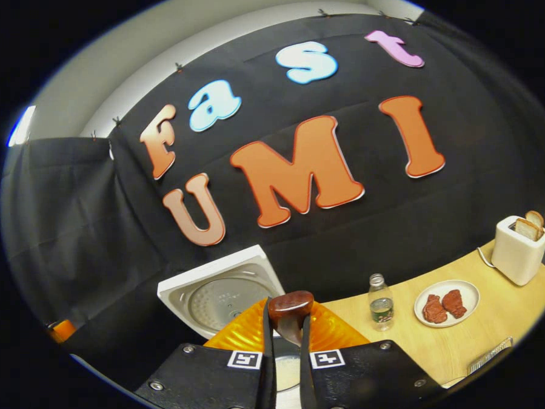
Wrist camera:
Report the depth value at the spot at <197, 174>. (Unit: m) Approximately 0.694 meters.
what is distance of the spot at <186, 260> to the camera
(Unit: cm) 85.1 centimeters.
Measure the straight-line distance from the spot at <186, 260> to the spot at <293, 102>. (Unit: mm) About 888 millimeters.
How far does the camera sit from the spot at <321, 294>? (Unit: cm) It's about 65.1 centimeters away.
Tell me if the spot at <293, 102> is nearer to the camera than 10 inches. no
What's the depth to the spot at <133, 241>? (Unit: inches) About 29.6 inches.
